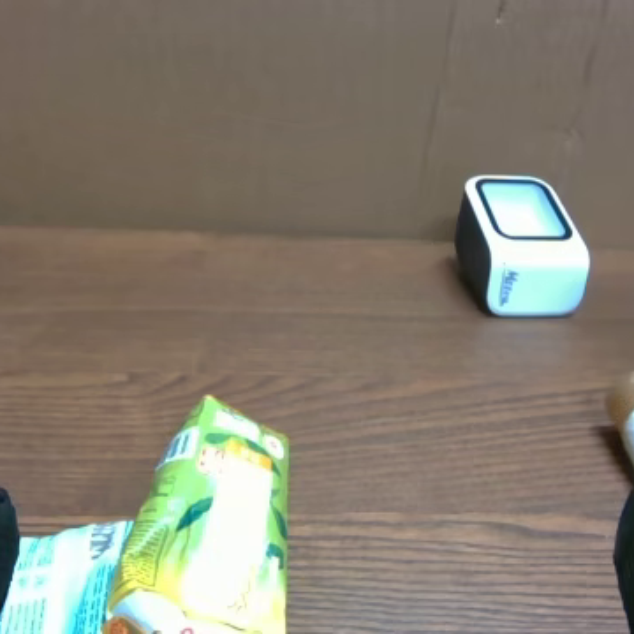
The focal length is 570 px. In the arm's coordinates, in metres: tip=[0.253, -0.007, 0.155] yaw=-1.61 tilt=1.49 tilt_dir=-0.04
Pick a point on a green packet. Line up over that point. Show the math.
Green packet: at (201, 582)
Spot straight below the gripper: below the picture
Error right in the picture ≈ -0.031 m
Error up in the picture ≈ 0.074 m
Picture right, in the arm's axes = (cos(yaw), sin(yaw)) = (cos(-1.61), sin(-1.61)) = (-0.039, -0.999)
Picture up, in the arm's axes = (-sin(yaw), cos(yaw)) = (0.999, -0.039)
Move = error right * picture right + error up * picture up = -0.031 * (-0.039, -0.999) + 0.074 * (0.999, -0.039) = (0.075, 0.028) m
Goal = tip + move = (0.253, -0.007) + (0.075, 0.028) = (0.328, 0.021) m
Length of the move = sqrt(0.075^2 + 0.028^2) = 0.080 m
Lined up before the move (within 0.02 m)? 0.080 >= 0.02, so no
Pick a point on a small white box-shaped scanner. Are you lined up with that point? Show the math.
Small white box-shaped scanner: at (518, 240)
Spot straight below the gripper: below the picture
Error right in the picture ≈ 0.187 m
Error up in the picture ≈ 0.386 m
Picture right, in the arm's axes = (cos(yaw), sin(yaw)) = (cos(-1.61), sin(-1.61)) = (-0.039, -0.999)
Picture up, in the arm's axes = (-sin(yaw), cos(yaw)) = (0.999, -0.039)
Move = error right * picture right + error up * picture up = 0.187 * (-0.039, -0.999) + 0.386 * (0.999, -0.039) = (0.378, -0.202) m
Goal = tip + move = (0.253, -0.007) + (0.378, -0.202) = (0.631, -0.209) m
Length of the move = sqrt(0.378^2 + (-0.202)^2) = 0.429 m
Lined up (within 0.02 m)? 0.429 >= 0.02, so no
